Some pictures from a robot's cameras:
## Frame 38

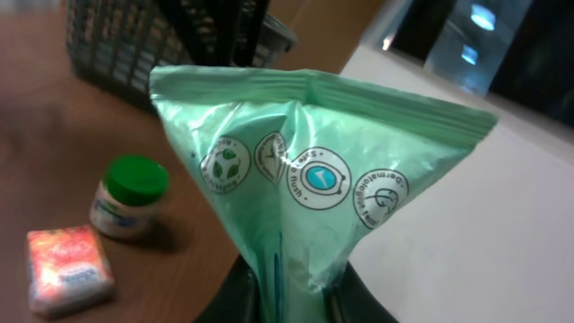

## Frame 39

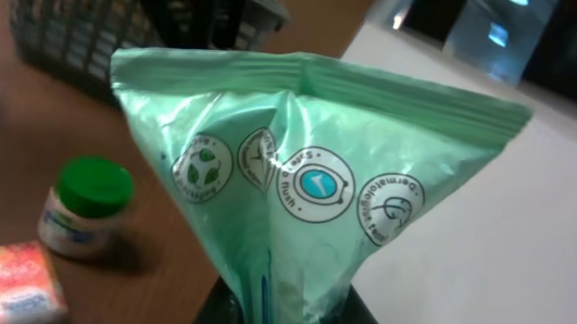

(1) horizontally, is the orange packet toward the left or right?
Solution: Left
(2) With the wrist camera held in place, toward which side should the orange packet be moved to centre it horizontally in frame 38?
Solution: Right
